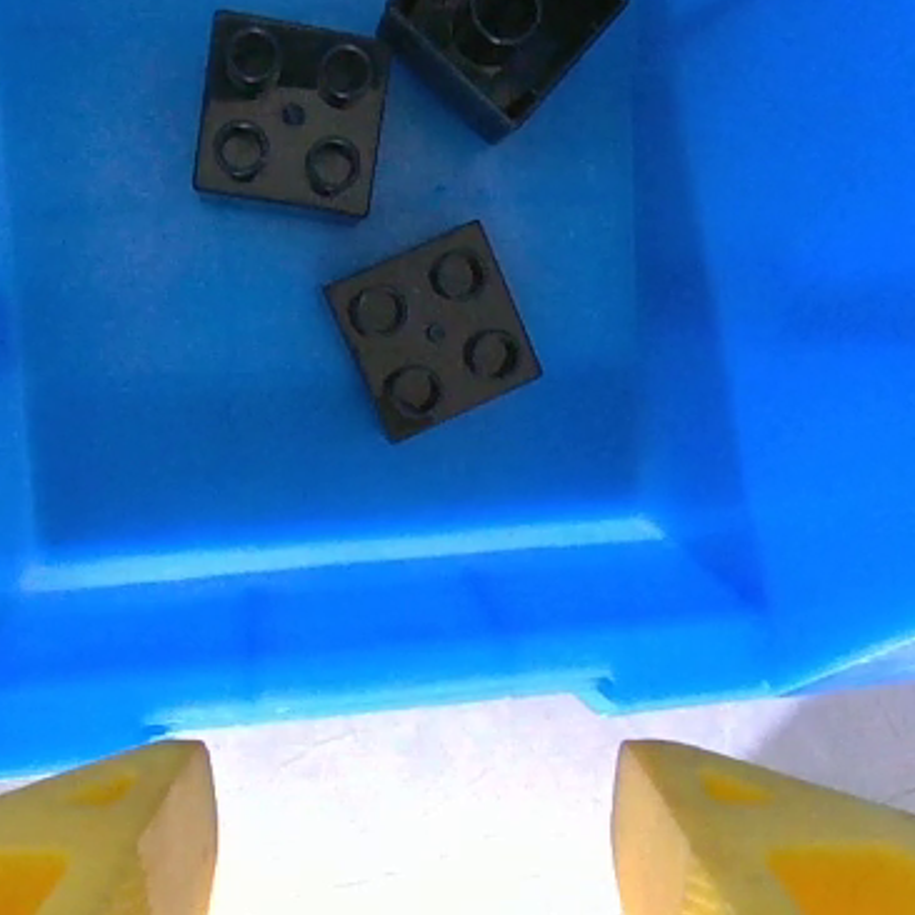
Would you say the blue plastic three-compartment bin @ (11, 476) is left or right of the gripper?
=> left
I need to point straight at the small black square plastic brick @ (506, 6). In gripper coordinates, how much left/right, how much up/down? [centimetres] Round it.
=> right by 2 and up by 6
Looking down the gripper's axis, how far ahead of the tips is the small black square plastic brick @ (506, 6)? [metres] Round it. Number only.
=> 0.13
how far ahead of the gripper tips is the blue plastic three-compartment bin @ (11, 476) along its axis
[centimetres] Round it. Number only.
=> 9
